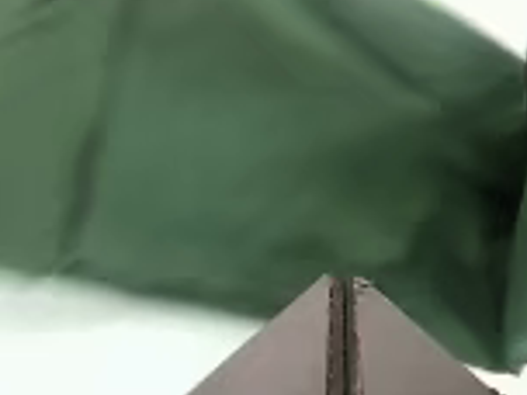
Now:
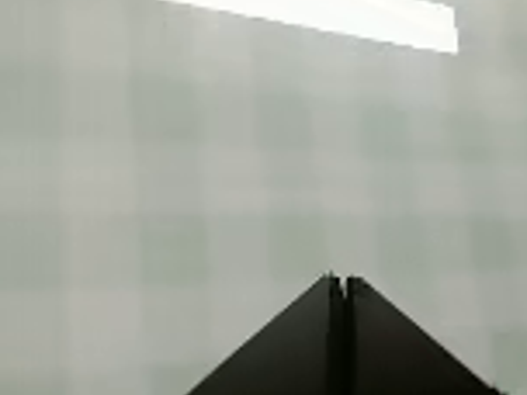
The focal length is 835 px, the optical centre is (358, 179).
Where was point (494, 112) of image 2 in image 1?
out of view
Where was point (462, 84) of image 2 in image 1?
out of view
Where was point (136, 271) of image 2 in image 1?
out of view
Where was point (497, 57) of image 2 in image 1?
out of view
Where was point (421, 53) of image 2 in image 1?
out of view
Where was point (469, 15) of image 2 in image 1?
out of view
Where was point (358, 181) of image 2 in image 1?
out of view
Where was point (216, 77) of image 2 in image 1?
out of view
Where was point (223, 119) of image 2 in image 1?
out of view
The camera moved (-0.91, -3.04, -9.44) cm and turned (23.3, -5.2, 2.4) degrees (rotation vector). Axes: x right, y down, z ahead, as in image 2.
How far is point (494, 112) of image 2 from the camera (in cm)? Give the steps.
Same point in image 1: out of view, so can't triangulate
Estimated depth ≈ 62.5 cm
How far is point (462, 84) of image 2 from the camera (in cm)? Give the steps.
Same point in image 1: out of view, so can't triangulate
Estimated depth ≈ 61.7 cm
